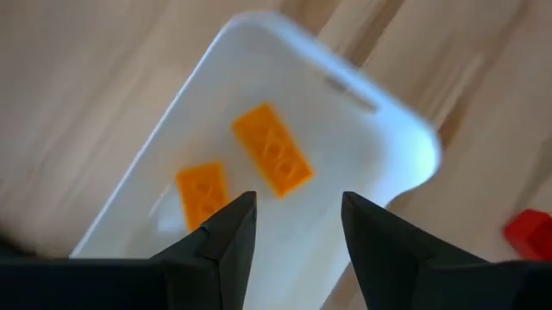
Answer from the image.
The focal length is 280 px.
Operator: Horizontal position check: is the white tray at pixel <368, 147> right or left of the red block at pixel <528, 232> in the image?
[A] left
[B] right
Robot: A
Operator: From the camera's view, compared with the small square yellow-orange studded brick at pixel <261, 132>, is the red block at pixel <528, 232> right or left?
[A] left
[B] right
Robot: B
Operator: In image coordinates, must the red block at pixel <528, 232> move up or down to reach the white tray at pixel <368, 147>?
[A] up
[B] down
Robot: A
Operator: Does the small square yellow-orange studded brick at pixel <261, 132> measure narrower than 2 cm?
[A] No
[B] Yes
Robot: A
Operator: With respect to the red block at pixel <528, 232>, does the small square yellow-orange studded brick at pixel <261, 132> appear down or up in the frame?
[A] down
[B] up
Robot: B
